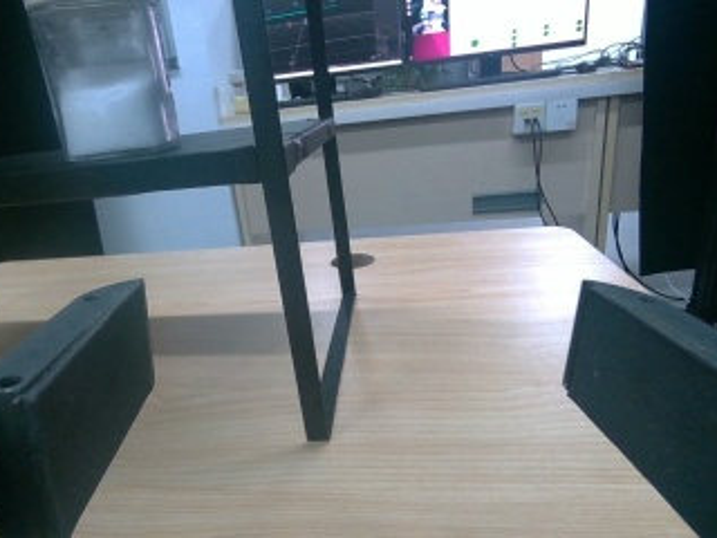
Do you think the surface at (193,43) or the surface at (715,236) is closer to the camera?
the surface at (715,236)
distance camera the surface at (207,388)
0.3 m
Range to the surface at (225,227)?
1.7 m
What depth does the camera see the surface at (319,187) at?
1.7 m
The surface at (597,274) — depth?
0.5 m
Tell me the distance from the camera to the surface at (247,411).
0.3 m
